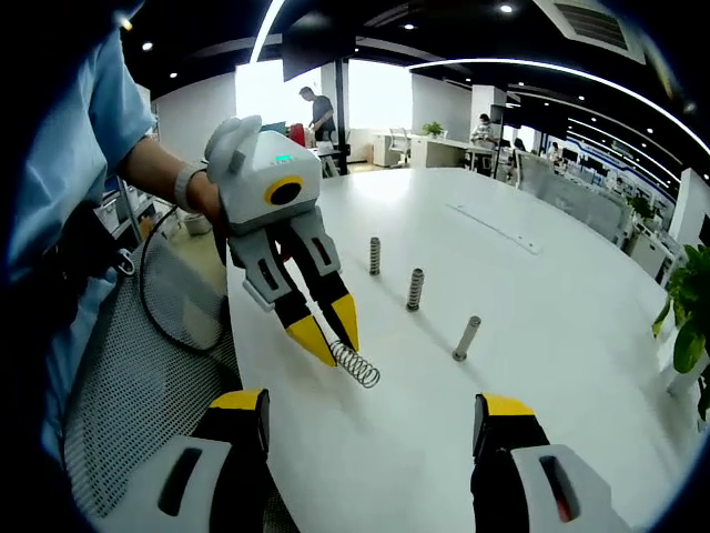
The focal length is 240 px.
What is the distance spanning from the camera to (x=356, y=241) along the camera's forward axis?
1.438 ft

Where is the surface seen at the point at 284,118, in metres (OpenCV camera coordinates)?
(-1.399, -2.868, 3.233)

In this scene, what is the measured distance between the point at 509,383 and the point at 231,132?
1.098 feet

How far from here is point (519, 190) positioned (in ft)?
2.86

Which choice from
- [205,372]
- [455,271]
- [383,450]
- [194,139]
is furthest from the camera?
[194,139]

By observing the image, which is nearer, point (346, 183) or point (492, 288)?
point (492, 288)

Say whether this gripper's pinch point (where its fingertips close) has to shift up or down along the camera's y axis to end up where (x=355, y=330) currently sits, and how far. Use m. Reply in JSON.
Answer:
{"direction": "up", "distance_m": 0.022}

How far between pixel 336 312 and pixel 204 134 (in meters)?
4.66

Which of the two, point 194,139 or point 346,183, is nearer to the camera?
point 346,183

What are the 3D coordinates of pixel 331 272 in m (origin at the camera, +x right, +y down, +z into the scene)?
(-0.027, -0.008, 0.191)

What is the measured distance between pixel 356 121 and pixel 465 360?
4861mm

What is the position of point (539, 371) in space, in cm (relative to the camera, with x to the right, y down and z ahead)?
(21.0, 10.7, 21.0)

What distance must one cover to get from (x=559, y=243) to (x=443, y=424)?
0.59 metres

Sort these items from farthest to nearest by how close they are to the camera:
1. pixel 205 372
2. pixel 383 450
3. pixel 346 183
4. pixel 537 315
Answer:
pixel 346 183, pixel 537 315, pixel 205 372, pixel 383 450

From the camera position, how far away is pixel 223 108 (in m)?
2.70

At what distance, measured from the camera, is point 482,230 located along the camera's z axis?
49.2 cm

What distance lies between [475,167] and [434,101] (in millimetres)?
2106

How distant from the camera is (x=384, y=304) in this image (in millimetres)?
307

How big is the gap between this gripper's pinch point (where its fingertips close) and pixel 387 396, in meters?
0.10

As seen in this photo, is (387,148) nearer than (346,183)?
No

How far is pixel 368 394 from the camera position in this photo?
209mm

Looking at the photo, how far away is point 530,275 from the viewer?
1.170 feet

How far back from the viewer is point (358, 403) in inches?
7.94

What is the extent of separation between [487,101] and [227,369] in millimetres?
5672

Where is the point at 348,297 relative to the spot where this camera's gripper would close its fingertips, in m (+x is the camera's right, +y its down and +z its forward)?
(-0.017, -0.049, 0.068)

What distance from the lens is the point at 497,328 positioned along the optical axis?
0.27 meters

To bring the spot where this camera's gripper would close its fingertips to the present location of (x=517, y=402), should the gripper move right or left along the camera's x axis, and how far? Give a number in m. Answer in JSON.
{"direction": "right", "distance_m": 0.066}
